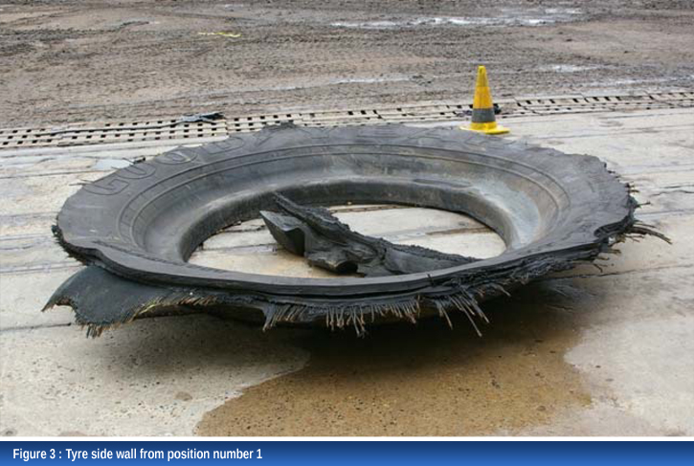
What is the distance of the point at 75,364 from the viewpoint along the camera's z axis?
3176 millimetres

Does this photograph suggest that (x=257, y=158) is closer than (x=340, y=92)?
Yes

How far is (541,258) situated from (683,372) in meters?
0.58

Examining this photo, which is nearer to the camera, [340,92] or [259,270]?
[259,270]

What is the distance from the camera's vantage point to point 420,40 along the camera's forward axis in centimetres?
1128

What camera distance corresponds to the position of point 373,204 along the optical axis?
4891 millimetres

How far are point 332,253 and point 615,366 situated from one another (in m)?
1.34

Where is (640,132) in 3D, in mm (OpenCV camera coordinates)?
(2013, -689, 6230)

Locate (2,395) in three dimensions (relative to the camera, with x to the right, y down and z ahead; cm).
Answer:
(-113, 53, 298)

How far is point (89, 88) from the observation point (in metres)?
8.92

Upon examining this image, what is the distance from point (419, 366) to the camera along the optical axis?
304 cm

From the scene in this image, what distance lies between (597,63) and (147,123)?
4.80 metres

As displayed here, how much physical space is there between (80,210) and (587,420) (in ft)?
7.33

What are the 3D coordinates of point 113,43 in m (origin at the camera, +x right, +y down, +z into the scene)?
(-3.02, -2.45, 11.74)

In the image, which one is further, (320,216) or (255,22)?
(255,22)

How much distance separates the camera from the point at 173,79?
9.23 meters

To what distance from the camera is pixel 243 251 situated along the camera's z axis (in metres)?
4.28

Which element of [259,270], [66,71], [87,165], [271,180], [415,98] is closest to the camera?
[259,270]

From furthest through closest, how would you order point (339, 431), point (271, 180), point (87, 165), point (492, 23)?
point (492, 23)
point (87, 165)
point (271, 180)
point (339, 431)

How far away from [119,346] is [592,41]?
9.00 metres

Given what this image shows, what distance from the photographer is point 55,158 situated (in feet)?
20.1

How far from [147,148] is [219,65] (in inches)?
149

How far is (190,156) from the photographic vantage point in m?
4.77
